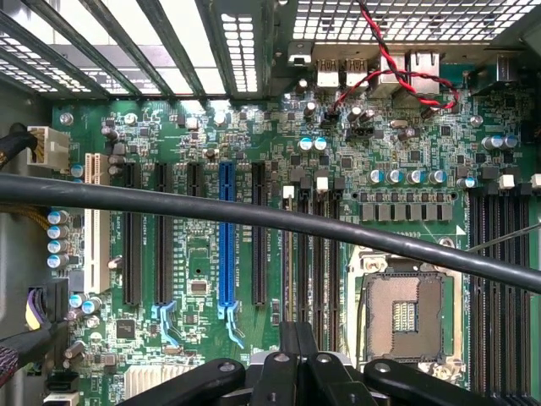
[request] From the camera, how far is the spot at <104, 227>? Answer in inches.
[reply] 8.2
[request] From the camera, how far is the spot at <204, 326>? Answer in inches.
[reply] 8.5
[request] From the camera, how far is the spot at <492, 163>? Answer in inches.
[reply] 8.7
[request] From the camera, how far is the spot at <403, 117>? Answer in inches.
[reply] 8.7
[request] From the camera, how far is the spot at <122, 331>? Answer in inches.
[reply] 8.5
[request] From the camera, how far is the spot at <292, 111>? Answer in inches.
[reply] 8.7
